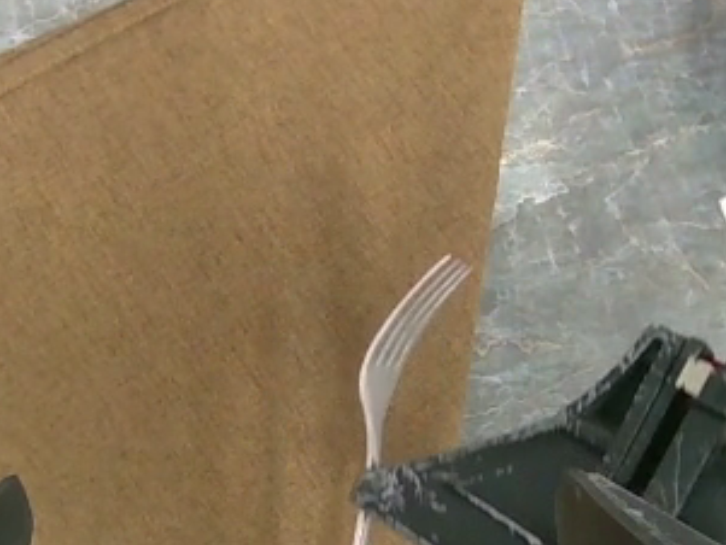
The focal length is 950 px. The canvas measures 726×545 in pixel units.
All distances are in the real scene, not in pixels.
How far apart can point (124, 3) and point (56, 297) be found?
12.8 centimetres

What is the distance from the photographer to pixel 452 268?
42.3 centimetres

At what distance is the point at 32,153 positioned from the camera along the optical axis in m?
0.372

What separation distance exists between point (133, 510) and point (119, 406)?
0.134 feet

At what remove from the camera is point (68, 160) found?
1.236 feet

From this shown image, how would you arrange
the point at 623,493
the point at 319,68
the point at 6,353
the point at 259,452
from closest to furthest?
the point at 623,493
the point at 6,353
the point at 259,452
the point at 319,68

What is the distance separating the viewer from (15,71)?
0.377m

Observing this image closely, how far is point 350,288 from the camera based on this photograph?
1.345 ft

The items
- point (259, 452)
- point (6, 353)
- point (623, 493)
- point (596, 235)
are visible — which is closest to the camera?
point (623, 493)

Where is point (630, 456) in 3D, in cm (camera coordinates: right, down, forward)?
(7.8, 5.4, 27.7)

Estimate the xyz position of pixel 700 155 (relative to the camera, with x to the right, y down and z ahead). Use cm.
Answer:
(17.1, -5.8, 50.0)

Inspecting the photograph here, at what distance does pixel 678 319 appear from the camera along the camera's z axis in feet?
1.557

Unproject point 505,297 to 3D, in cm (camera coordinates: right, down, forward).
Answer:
(6.5, 1.2, 44.0)

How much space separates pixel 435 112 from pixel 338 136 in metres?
0.050

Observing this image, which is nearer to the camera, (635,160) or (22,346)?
(22,346)

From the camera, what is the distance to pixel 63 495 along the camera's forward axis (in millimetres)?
348

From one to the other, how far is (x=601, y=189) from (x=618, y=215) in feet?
0.050

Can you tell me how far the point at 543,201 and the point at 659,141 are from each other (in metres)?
0.078

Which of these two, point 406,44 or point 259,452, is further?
point 406,44

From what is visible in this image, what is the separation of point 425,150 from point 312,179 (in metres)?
0.057

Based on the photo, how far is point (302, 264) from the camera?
0.404 metres

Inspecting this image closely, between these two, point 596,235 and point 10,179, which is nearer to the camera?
point 10,179

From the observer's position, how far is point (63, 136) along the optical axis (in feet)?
1.242
